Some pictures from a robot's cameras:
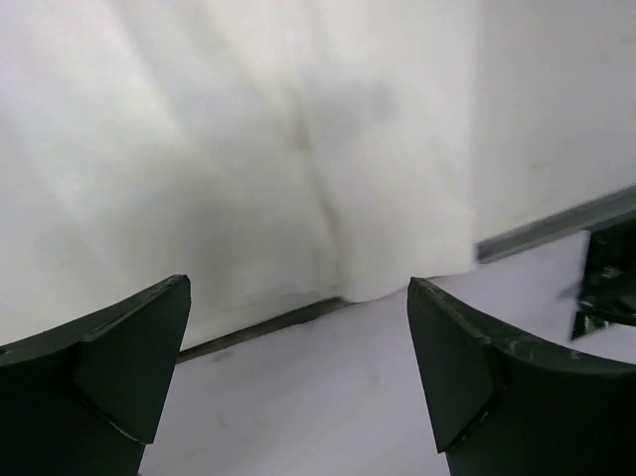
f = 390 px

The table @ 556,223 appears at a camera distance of 285 mm.
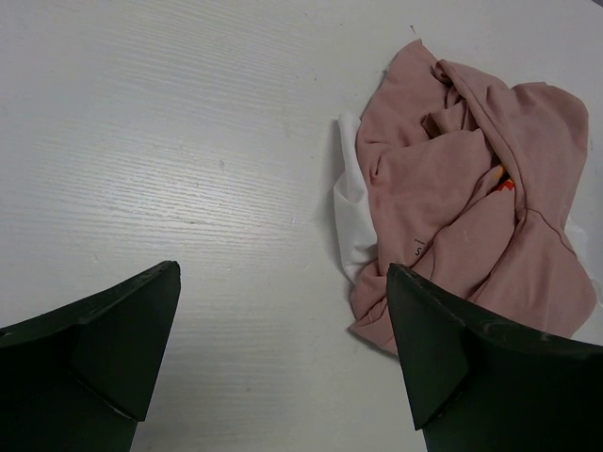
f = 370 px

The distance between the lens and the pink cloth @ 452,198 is 300 mm.
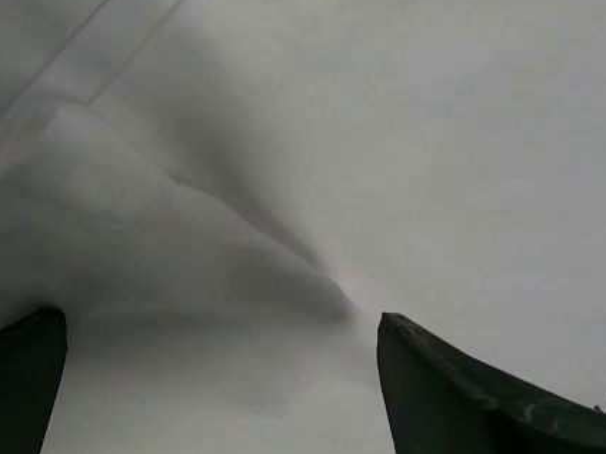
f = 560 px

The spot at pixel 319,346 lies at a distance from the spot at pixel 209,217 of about 67 mm.
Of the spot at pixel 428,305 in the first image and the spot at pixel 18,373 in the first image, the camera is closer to the spot at pixel 18,373 in the first image.
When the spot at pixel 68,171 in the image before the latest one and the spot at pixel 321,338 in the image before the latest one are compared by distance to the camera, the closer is the spot at pixel 68,171 in the image before the latest one.
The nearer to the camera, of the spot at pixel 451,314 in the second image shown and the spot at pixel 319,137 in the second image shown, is the spot at pixel 451,314 in the second image shown.
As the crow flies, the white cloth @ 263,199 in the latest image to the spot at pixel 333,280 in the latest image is 40 mm.
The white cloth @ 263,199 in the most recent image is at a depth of 149 mm.
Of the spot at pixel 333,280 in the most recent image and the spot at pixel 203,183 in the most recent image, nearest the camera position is the spot at pixel 203,183 in the most recent image.
